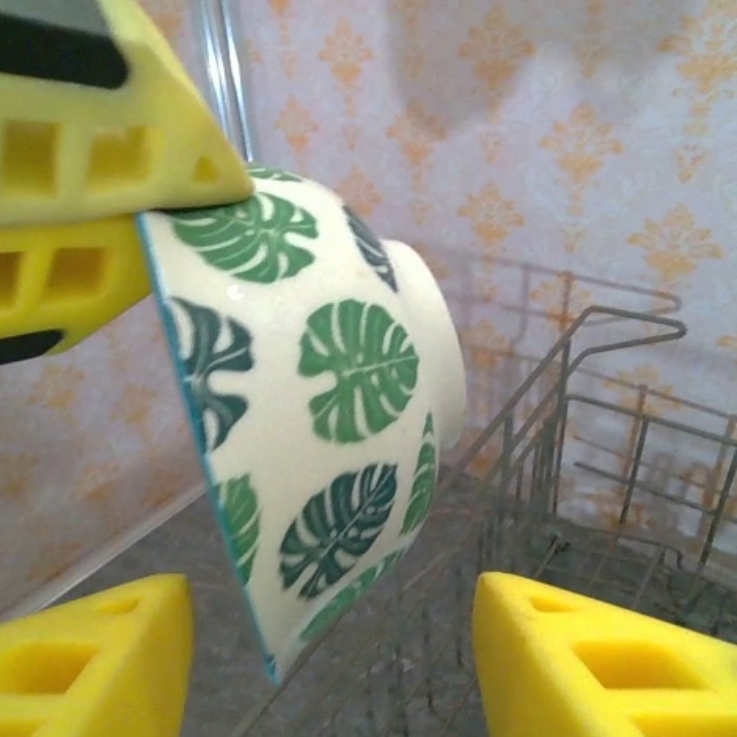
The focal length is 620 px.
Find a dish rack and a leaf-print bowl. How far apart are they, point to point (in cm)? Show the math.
Dish rack: pixel (385, 684), depth ≈ 47.2 cm
Leaf-print bowl: pixel (313, 338), depth ≈ 9.8 cm
Offset across the image ≈ 25.1 cm
Depth offset = 47.2 - 9.8 = 37.4 cm
Straight-line distance = sqrt(offset across the image^2 + depth offset^2) = sqrt(25.1^2 + 37.4^2) = 45.0 cm
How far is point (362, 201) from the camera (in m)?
0.593
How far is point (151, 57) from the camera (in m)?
0.073
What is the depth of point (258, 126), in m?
0.642
